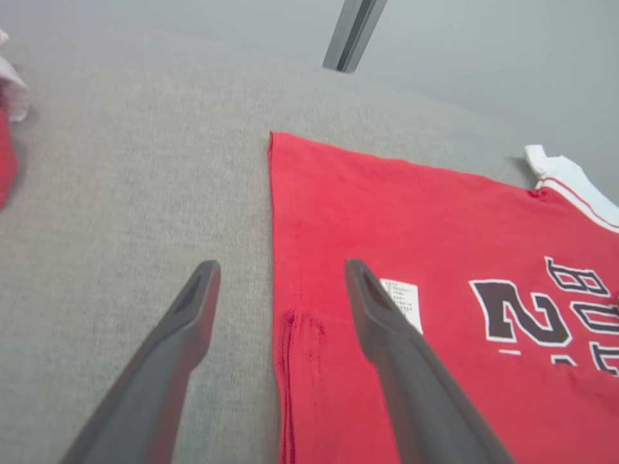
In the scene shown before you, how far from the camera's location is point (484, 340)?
8.00 inches

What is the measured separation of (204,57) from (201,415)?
12.44 inches

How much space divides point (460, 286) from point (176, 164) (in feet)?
0.679

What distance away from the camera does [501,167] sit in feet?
1.133

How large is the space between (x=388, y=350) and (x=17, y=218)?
0.650ft

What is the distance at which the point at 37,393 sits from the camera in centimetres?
12.7

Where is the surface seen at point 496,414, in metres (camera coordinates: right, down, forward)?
(0.102, 0.100, 0.179)

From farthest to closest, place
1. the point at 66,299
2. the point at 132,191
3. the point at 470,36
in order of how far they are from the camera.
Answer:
the point at 470,36 > the point at 132,191 > the point at 66,299

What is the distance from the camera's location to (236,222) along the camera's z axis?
198 millimetres

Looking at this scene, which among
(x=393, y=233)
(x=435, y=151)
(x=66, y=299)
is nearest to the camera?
(x=66, y=299)

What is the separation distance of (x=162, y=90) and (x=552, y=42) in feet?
2.431

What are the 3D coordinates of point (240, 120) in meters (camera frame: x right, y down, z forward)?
(-0.057, -0.092, 0.257)

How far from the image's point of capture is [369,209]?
0.235 m

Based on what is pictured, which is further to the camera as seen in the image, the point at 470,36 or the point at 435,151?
the point at 470,36

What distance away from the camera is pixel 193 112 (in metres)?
0.246

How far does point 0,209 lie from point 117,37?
0.221 metres

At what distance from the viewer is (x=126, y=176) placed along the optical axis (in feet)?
0.628

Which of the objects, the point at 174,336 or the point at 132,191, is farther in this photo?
the point at 132,191

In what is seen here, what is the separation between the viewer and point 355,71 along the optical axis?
66.1 cm

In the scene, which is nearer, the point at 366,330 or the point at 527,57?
the point at 366,330

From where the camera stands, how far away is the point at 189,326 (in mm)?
75

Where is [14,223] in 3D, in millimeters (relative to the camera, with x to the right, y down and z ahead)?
(-159, -4, 157)

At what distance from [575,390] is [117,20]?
1.630 ft
